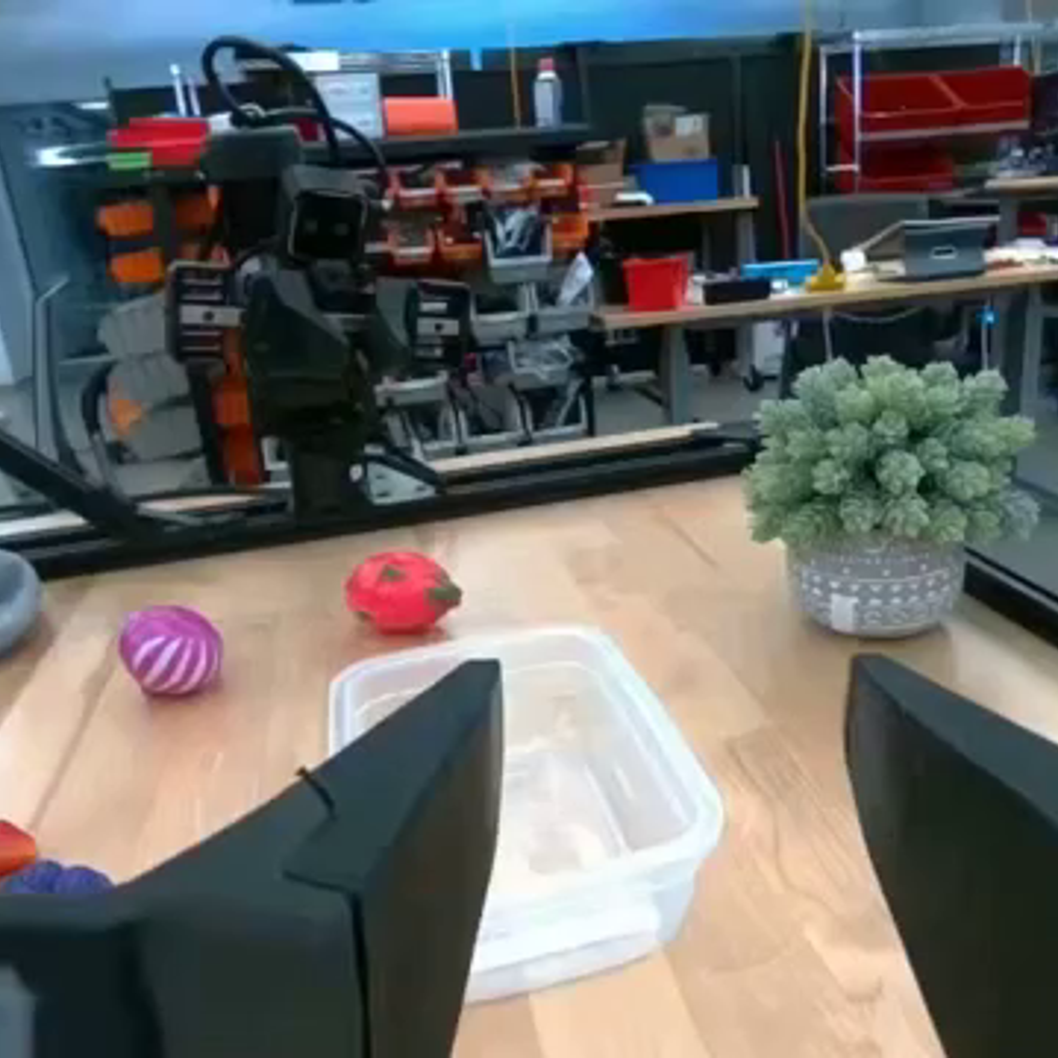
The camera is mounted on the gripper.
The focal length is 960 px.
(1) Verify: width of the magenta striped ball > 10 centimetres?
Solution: No.
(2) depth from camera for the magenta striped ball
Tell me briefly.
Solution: Roughly 49.8 centimetres from the viewpoint.
